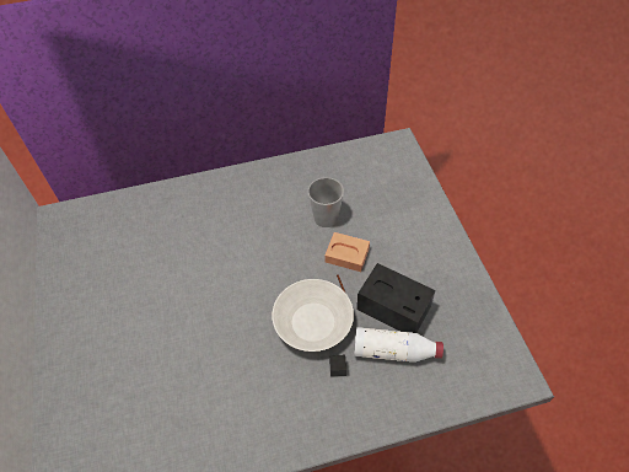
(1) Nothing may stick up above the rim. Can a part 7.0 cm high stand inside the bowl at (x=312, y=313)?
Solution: No.
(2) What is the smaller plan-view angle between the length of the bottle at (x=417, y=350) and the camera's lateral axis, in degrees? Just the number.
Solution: 7
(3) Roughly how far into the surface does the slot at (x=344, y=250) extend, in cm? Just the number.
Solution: 0.9
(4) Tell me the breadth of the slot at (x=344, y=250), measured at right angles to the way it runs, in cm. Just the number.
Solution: 3.1
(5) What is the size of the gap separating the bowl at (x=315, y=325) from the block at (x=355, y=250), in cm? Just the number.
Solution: 6.7
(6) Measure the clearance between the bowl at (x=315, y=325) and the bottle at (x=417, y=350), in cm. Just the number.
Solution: 1.0
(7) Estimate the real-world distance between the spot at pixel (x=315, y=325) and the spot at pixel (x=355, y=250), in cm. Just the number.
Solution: 18.8
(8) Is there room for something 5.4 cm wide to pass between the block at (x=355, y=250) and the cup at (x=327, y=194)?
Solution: No.
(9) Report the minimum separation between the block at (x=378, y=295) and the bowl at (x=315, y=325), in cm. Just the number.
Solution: 1.4
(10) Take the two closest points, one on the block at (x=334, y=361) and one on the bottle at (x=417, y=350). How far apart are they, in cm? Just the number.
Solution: 1.7
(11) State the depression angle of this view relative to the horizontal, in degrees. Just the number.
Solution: 54
